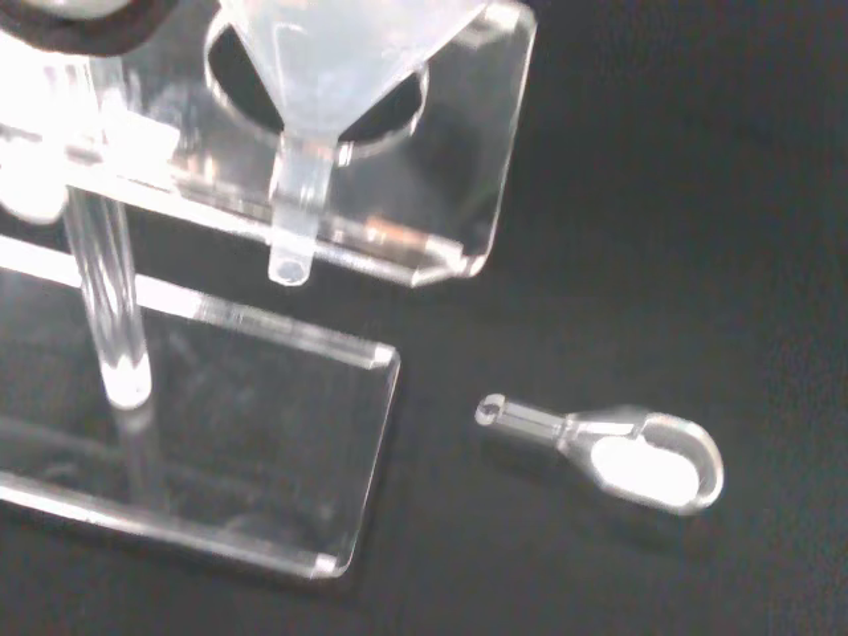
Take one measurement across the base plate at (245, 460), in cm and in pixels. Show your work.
Physical size ~ 10.1 cm
Edges: (140, 535), (203, 295)
Apparent size = sqrt((203 - 140)**2 + (535 - 295)**2) = 248 px
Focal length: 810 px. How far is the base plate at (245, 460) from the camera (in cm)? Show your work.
Distance from the camera = focal length * physical size / apparent size = 810 * 10.1 / 248 = 33.0 cm
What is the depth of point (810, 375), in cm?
39.7
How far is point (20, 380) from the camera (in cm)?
30.9
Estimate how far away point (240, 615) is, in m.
0.286
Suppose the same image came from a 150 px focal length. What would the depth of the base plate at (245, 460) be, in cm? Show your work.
Distance from the camera = focal length * physical size / apparent size = 150 * 10.1 / 248 = 6.1 cm
